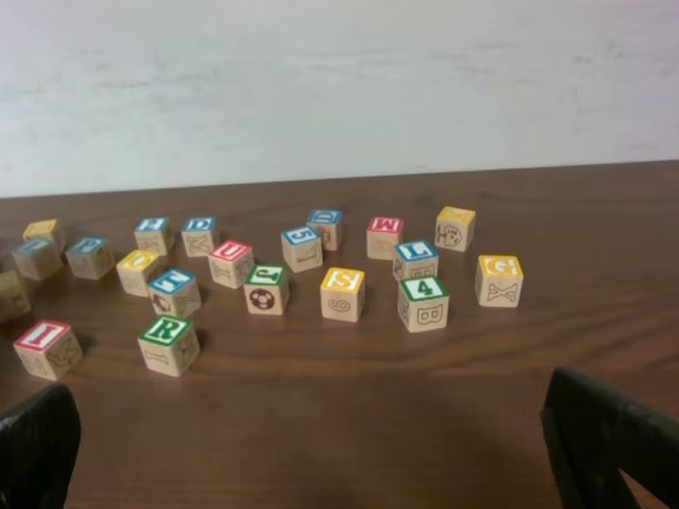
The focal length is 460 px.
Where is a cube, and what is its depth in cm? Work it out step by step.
Position in the image: (344, 280)
Edge pixels: (339, 318), (345, 269)
Apparent size = √((345 − 339)² + (318 − 269)²) = 49 px
Real size ≈ 3.9 cm
Depth = focal length × real size ÷ apparent size = 460 × 3.9 ÷ 49 = 36.6 cm
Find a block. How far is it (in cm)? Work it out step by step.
Position in the image: (48, 351)
Edge pixels: (26, 369), (71, 331)
Apparent size = √((71 − 26)² + (369 − 331)²) = 59 px
Real size ≈ 4.4 cm
Depth = focal length × real size ÷ apparent size = 460 × 4.4 ÷ 59 = 34.3 cm
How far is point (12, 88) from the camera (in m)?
0.578
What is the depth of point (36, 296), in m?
0.437
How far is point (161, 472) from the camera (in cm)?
26.7
